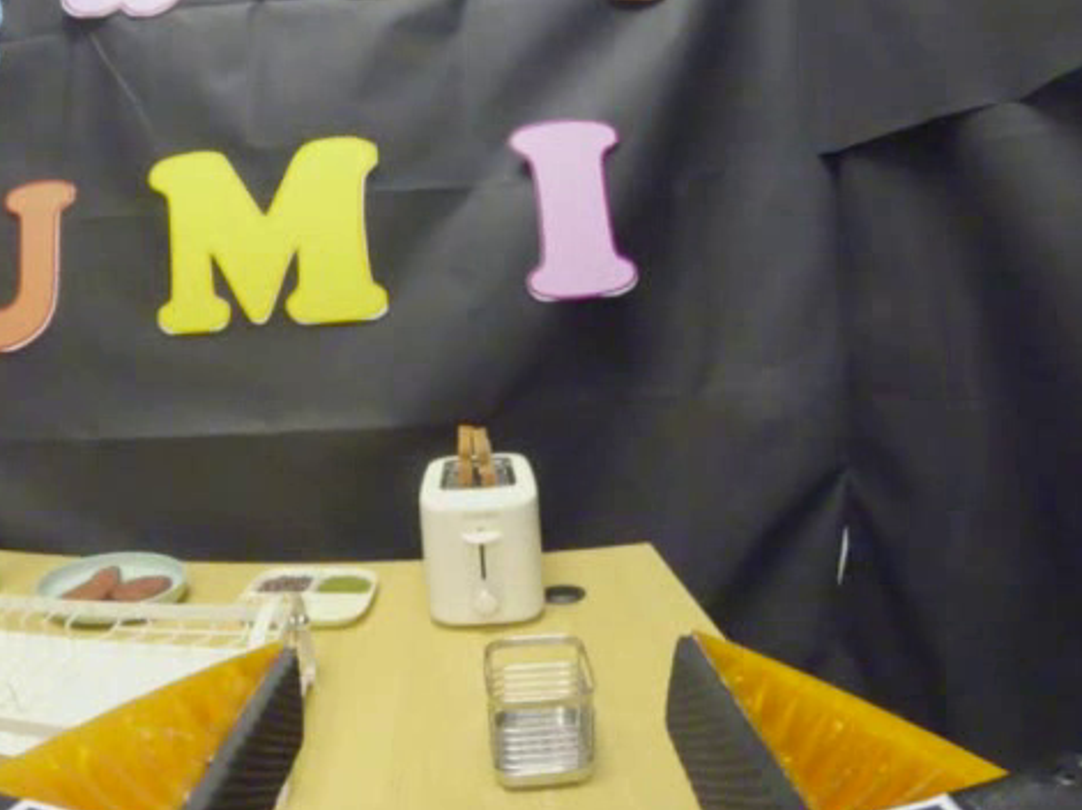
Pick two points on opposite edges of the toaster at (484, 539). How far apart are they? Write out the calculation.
True size: about 12.0 cm
Opposite edges: (423, 543), (540, 536)
Size in pixels = sqrt((540 - 423)^2 + (543 - 536)^2) = 117 px
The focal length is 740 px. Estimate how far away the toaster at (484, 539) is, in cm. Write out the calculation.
Distance from the camera = focal length * true size / size in pixels = 740 * 12.0 / 117 = 75.9 cm
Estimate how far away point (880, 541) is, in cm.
100.3
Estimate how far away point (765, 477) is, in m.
1.101
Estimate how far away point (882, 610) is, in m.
0.984
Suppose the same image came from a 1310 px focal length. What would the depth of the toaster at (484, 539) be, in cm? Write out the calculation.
Distance from the camera = focal length * true size / size in pixels = 1310 * 12.0 / 117 = 134.4 cm
